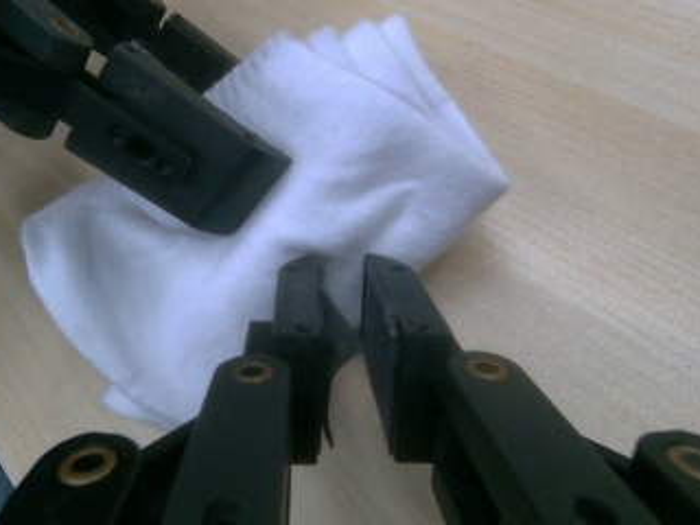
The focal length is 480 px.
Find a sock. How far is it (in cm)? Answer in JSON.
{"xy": [359, 154], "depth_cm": 9.4}
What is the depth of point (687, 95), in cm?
11.7
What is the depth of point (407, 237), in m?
0.10
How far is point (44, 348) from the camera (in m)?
0.16
